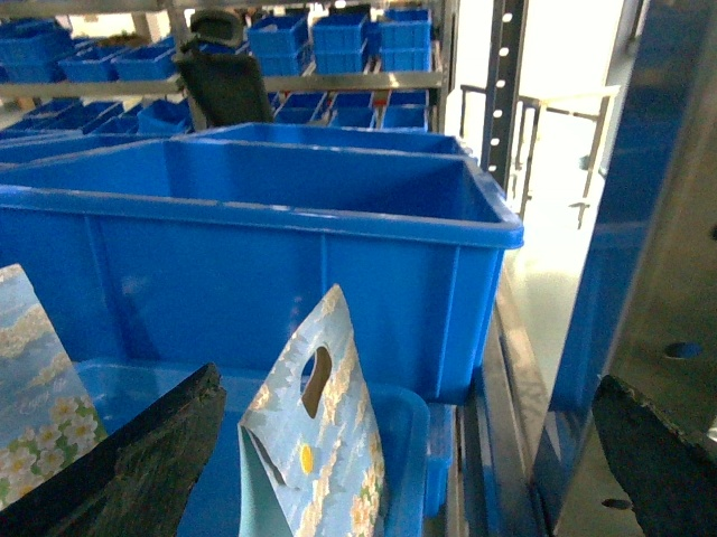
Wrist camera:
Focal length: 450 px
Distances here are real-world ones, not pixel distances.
Q: distance the spot at pixel [313, 226] and the spot at pixel [353, 284]
A: Close to 2.2 inches.
Q: depth from camera for the spot at pixel [313, 226]
A: The spot at pixel [313, 226] sits about 12.9 inches away.
Q: Is the spot at pixel [298, 520] nearer than 4 inches to the camera or not? Answer yes or no.
A: No.
Q: Tell me the distance from the viewpoint to the spot at pixel [353, 284].
A: I'd estimate 13.8 inches.
